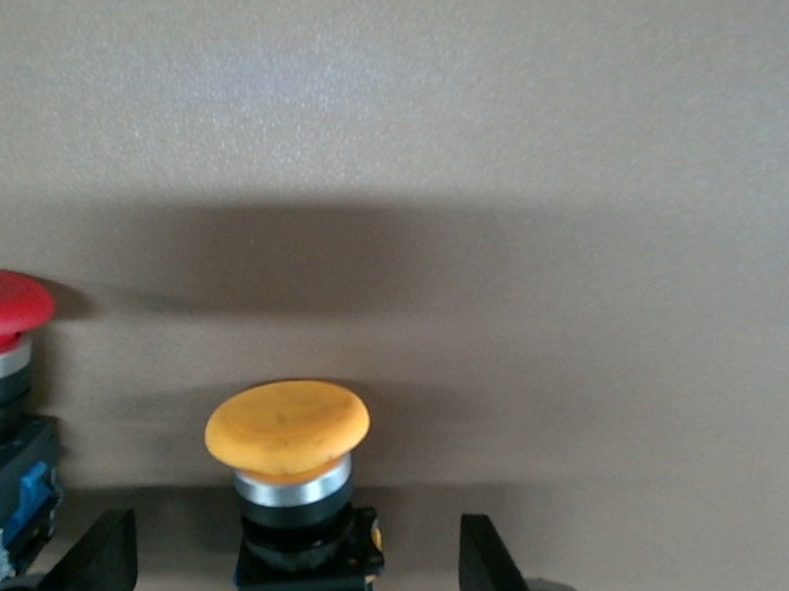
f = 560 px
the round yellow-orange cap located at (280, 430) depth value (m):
0.12
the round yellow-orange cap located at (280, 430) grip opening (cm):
4
